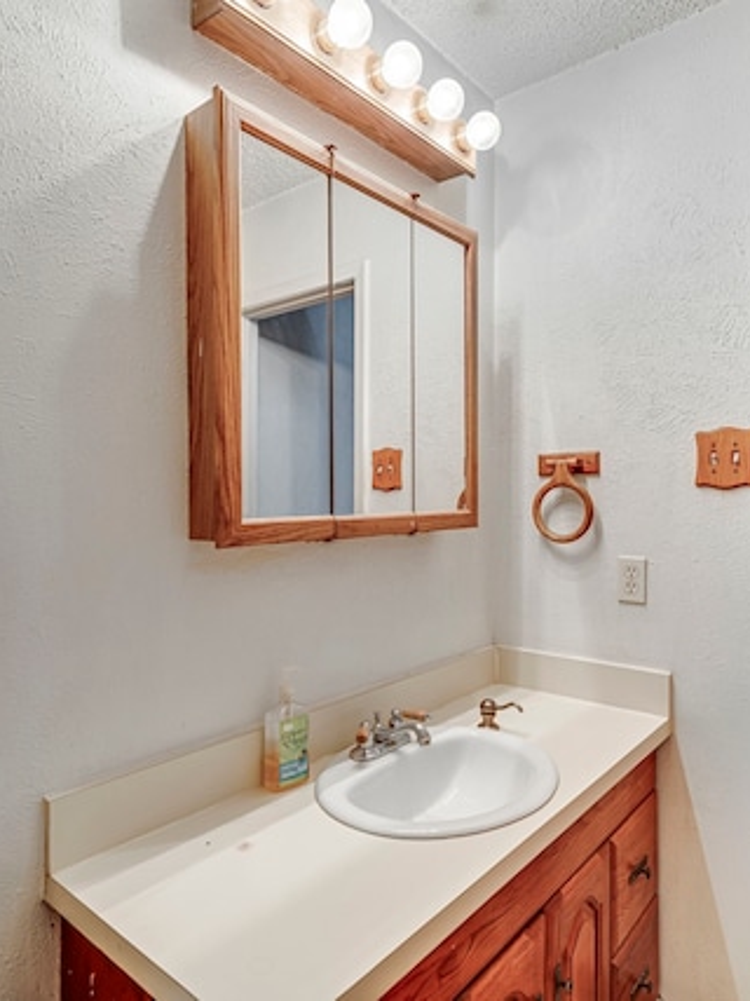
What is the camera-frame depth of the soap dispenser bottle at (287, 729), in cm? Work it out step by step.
Opposite edges: (285, 668), (284, 790)
Real size across the view ≈ 21.0 cm
Size in the image = sqrt((285 - 284)^2 + (790 - 668)^2) = 122 px
Focal length ≈ 670 px
Depth = focal length * real size / size in the image = 670 * 21.0 / 122 = 115.3 cm
